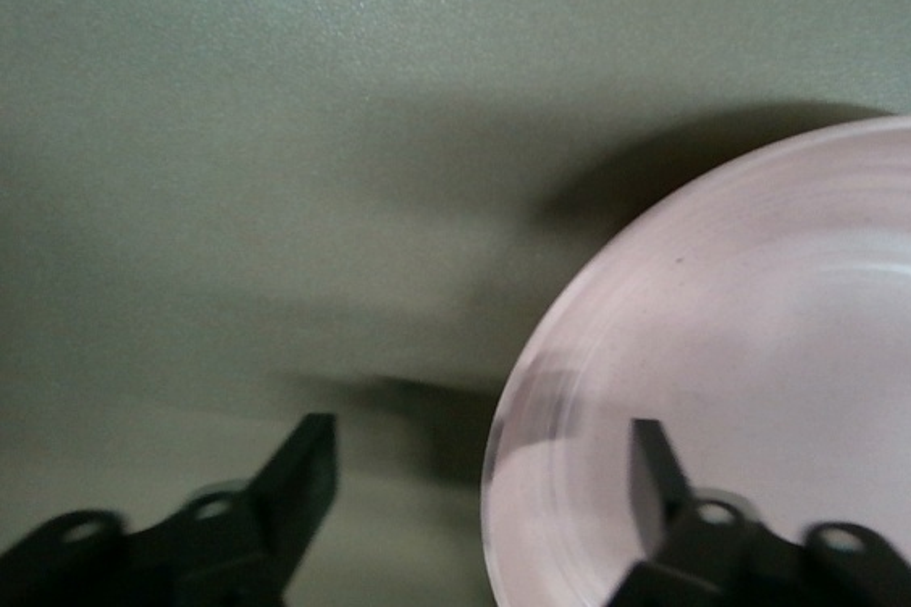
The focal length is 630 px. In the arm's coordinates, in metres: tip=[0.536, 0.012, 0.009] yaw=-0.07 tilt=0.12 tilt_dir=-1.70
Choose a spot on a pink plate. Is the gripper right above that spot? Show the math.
Pink plate: pixel (810, 364)
Where the gripper would land: (482, 462)
Gap right in the image: about 0.091 m
Gap up in the image: about 0.019 m
Image right, in the arm's axes = (cos(yaw), sin(yaw)) = (cos(-0.07), sin(-0.07)) = (0.998, -0.070)
Image up, in the arm's axes = (-sin(yaw), cos(yaw)) = (0.070, 0.998)
Move = gap right * image right + gap up * image up = 0.091 * (0.998, -0.070) + 0.019 * (0.070, 0.998) = (0.092, 0.013) m
Target = tip + move = (0.536, 0.012) + (0.092, 0.013) = (0.628, 0.025) m
Length of the move = sqrt(0.092^2 + 0.013^2) = 0.093 m
Lined up (within 0.02 m)? 0.093 >= 0.02, so no
